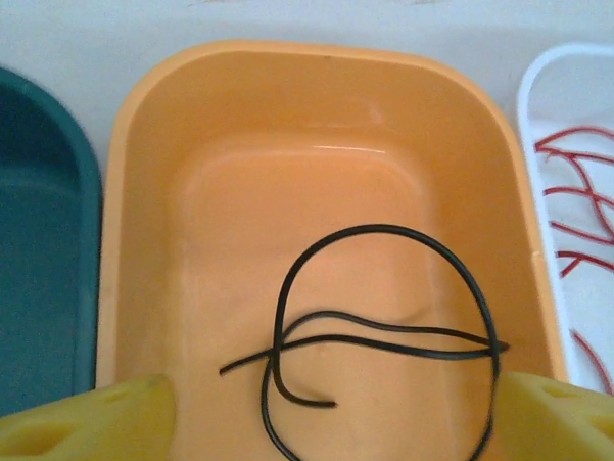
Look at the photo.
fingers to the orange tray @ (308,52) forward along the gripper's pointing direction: 0.11 meters.
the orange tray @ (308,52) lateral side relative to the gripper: Left.
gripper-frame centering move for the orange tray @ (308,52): 0.01 meters to the left / 0.07 meters up.
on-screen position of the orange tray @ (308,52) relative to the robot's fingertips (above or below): Above.
